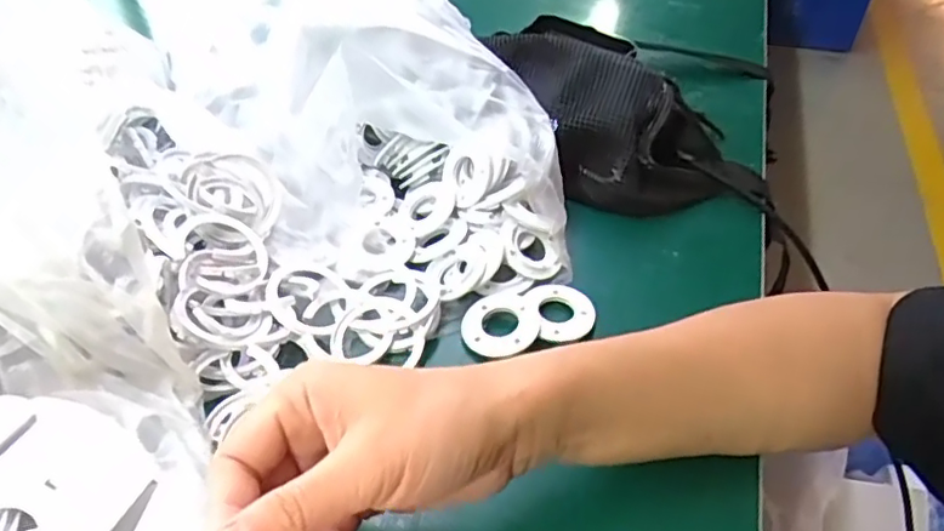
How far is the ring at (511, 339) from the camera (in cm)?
39.5
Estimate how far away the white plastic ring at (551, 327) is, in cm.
40.7
